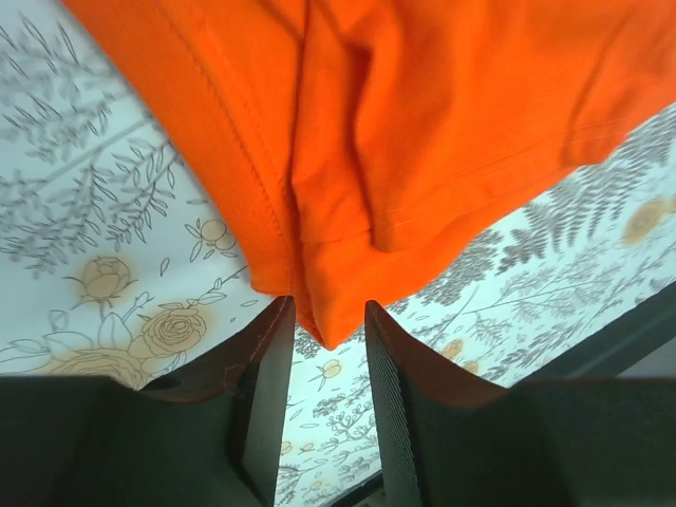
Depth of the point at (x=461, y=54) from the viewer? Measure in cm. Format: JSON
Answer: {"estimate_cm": 14.3}
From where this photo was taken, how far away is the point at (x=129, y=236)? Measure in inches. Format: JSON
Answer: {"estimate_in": 6.0}
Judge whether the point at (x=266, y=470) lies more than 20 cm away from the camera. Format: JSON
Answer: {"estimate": false}
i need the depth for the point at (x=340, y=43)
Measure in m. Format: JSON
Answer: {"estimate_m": 0.138}
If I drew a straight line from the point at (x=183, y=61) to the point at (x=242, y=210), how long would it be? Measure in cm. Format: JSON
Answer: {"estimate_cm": 5.4}
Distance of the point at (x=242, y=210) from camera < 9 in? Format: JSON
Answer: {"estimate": true}
